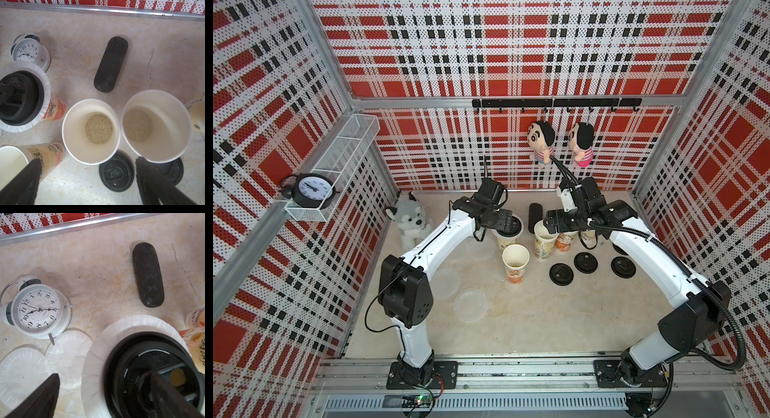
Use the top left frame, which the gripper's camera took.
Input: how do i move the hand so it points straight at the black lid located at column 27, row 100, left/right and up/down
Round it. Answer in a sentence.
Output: Aligning the claw with the black lid located at column 27, row 100 in the gripper's own frame takes 9 cm to the left and 1 cm up.
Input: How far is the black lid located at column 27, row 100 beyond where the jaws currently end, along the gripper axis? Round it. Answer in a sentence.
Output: The forward distance from the fingertips along the gripper's axis to the black lid located at column 27, row 100 is 10 cm.
